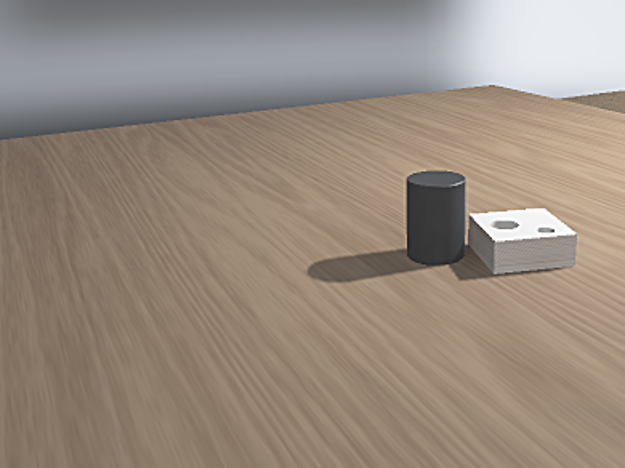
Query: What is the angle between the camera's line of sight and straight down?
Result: 71 deg.
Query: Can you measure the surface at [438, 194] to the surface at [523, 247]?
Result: 3.2 in.
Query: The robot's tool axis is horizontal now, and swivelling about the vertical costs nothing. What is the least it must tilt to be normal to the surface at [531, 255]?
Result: 0 deg.
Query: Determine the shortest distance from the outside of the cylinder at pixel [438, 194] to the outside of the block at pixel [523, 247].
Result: 0.4 in.
